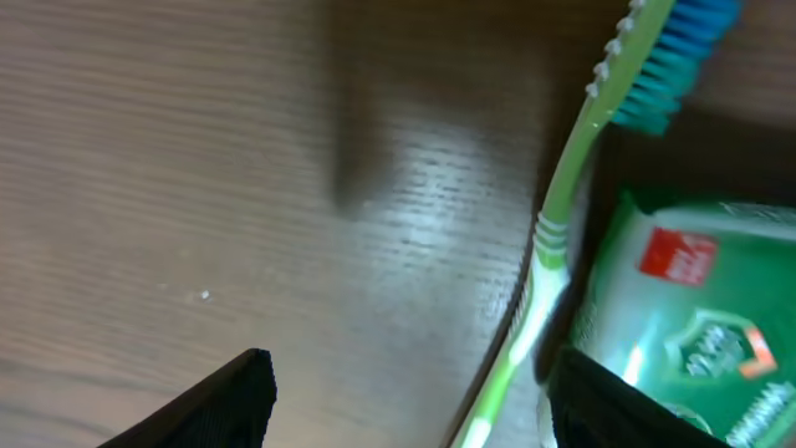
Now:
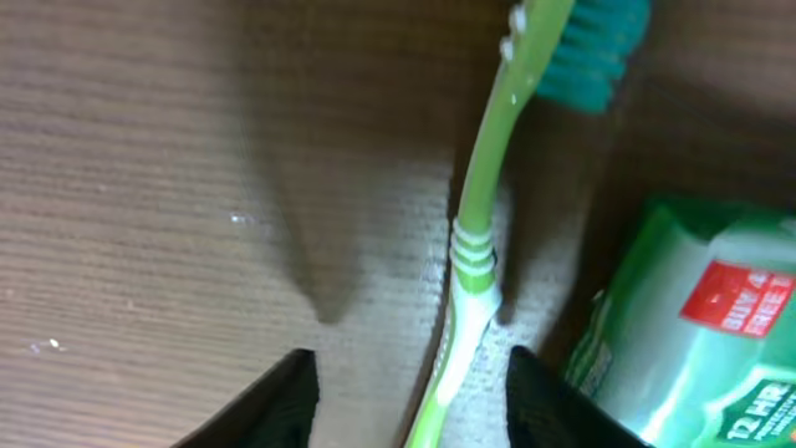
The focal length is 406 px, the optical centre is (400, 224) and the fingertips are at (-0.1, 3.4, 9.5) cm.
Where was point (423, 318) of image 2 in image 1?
[503, 293]
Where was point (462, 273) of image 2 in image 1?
[541, 253]
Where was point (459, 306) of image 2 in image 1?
[537, 280]
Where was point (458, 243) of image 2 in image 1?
[541, 229]
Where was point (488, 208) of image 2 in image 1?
[566, 204]
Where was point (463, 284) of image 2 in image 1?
[541, 262]
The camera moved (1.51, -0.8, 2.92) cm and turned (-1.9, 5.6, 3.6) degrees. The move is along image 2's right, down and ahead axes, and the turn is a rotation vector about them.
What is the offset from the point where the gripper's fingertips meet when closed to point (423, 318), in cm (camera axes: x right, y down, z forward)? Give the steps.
Match in image 1: (503, 293)
Lens distortion: small
Without the rotation = (503, 293) rotated by (1.9, -5.6, -3.6) degrees = (465, 273)
Parallax in y = 273 - 318 = -45 px
Pixels from centre = 273 - 224 = 49 px
Depth = (focal length · move down - pixels from centre · move ahead) / parallax = (406 · (-0.8) - 49 · 2.92) / (-45) = (-324.8 - 143.08) / (-45) = -467.88 / (-45) = 10.4 cm
Right of the camera = (x - centre x) · depth / focal length = (423 - 400) · 10.4 / 406 = 0.6 cm
Down from the camera = (y - centre y) · depth / focal length = (318 - 224) · 10.4 / 406 = 2.4 cm
From the fingertips = (right, down, depth) - fingertips = (0.6, 2.4, 10.4) - (-0.1, 3.4, 9.5) = (0.7, -1.0, 0.9) cm
Between the fingers? maybe
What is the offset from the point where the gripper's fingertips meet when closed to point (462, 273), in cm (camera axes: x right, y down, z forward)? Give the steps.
Match in image 1: (541, 253)
Lens distortion: small
Without the rotation = (541, 253) rotated by (1.9, -5.6, -3.6) degrees = (499, 231)
Parallax in y = 231 - 273 = -42 px
Pixels from centre = 231 - 224 = 7 px
Depth = (focal length · move down - pixels from centre · move ahead) / parallax = (406 · (-0.8) - 7 · 2.92) / (-42) = (-324.8 - 20.44) / (-42) = -345.24 / (-42) = 8.2 cm
Right of the camera = (x - centre x) · depth / focal length = (462 - 400) · 8.2 / 406 = 1.3 cm
Down from the camera = (y - centre y) · depth / focal length = (273 - 224) · 8.2 / 406 = 1.0 cm
From the fingertips = (right, down, depth) - fingertips = (1.3, 1.0, 8.2) - (-0.1, 3.4, 9.5) = (1.4, -2.4, -1.3) cm
Between the fingers? no
